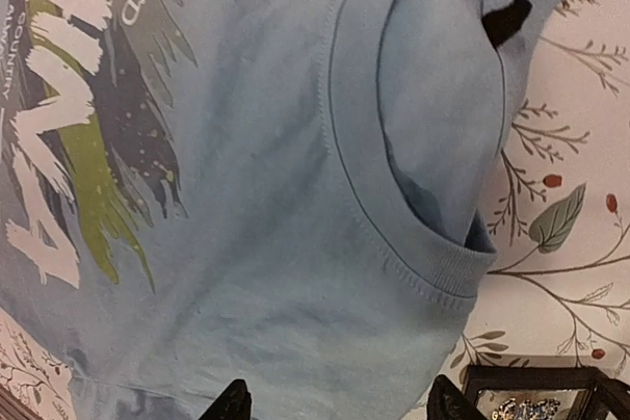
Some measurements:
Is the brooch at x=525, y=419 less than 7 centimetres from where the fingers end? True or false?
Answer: False
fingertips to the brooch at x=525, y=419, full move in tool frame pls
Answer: Right 8.4 centimetres; down 5.0 centimetres; forward 1.1 centimetres
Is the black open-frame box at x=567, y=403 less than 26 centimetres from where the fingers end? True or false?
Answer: True
